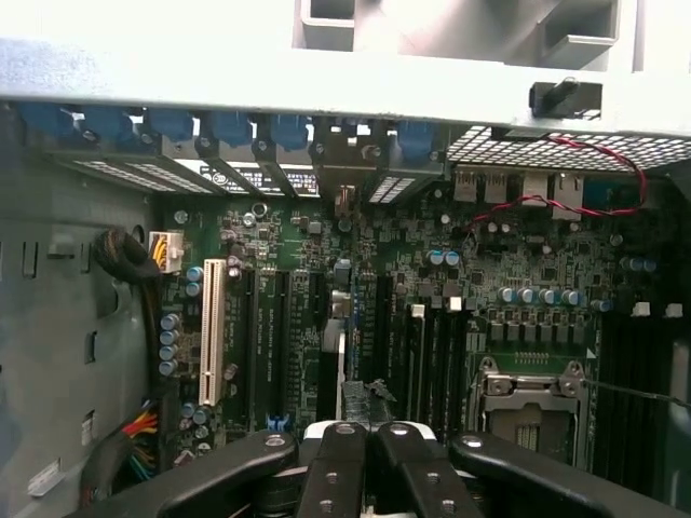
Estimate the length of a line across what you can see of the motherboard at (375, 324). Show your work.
Real span ≈ 27.2 cm
Edge pixels: (161, 323), (601, 326)
Span in pixels = √((601 - 161)² + (326 - 323)²) = 440 px
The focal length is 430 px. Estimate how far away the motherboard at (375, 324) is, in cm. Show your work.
Distance = focal length × real span / span in pixels = 430 × 27.2 / 440 = 26.6 cm
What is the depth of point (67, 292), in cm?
18.1
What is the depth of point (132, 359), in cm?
24.2
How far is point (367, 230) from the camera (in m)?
0.262
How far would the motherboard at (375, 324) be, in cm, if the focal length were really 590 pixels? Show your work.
Distance = focal length × real span / span in pixels = 590 × 27.2 / 440 = 36.5 cm
